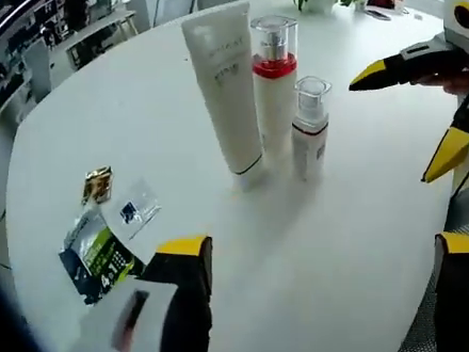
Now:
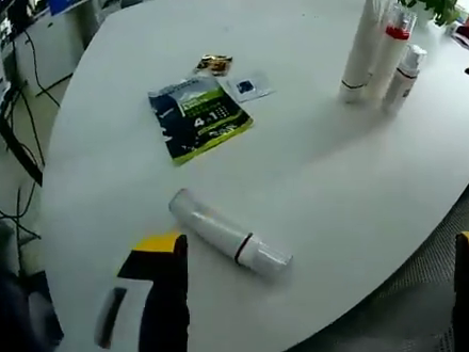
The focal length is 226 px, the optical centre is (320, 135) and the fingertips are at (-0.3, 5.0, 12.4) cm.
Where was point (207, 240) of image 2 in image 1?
out of view
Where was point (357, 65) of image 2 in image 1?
[233, 144]
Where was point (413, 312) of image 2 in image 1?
out of view
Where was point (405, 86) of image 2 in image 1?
[315, 145]
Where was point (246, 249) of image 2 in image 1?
out of view
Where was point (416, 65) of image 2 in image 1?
[320, 109]
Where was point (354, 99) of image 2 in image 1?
[258, 177]
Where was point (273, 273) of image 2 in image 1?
out of view
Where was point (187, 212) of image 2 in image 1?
out of view
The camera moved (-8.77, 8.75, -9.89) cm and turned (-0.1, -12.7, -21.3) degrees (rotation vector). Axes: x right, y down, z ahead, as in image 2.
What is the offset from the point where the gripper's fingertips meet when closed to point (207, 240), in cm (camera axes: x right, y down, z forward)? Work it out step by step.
Same point in image 1: out of view, so can't triangulate
Estimated depth ≈ 16.7 cm
Right of the camera ≈ -10.1 cm
Down from the camera ≈ 9.4 cm
From the fingertips = (right, down, depth) - fingertips = (-10.1, 9.4, 16.7) - (-0.3, 5.0, 12.4) = (-9.8, 4.4, 4.3) cm
Is that point where the fingertips would close? no
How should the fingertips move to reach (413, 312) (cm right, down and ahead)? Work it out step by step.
Same point in image 1: out of view, so can't triangulate
Estimated depth ≈ 14.9 cm
Right of the camera ≈ 8.7 cm
Down from the camera ≈ 16.5 cm
From the fingertips = (right, down, depth) - fingertips = (8.7, 16.5, 14.9) - (-0.3, 5.0, 12.4) = (9.0, 11.5, 2.5) cm
Is that point where the fingertips would close? no
